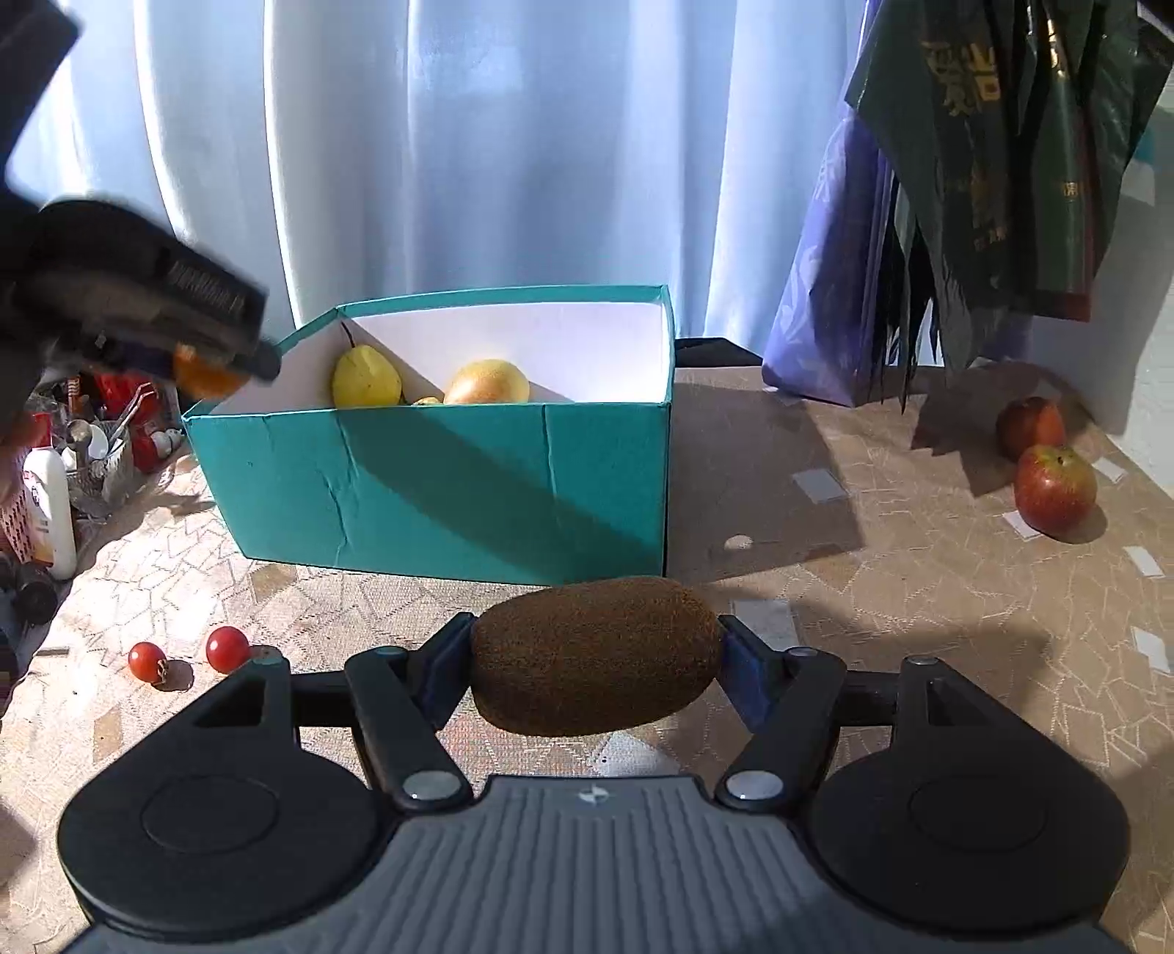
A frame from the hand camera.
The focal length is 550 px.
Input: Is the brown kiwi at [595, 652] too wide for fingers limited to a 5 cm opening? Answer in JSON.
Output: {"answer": false}
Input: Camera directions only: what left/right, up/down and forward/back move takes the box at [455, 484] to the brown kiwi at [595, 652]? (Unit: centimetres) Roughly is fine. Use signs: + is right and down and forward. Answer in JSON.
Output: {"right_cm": 7, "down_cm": 4, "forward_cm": -15}
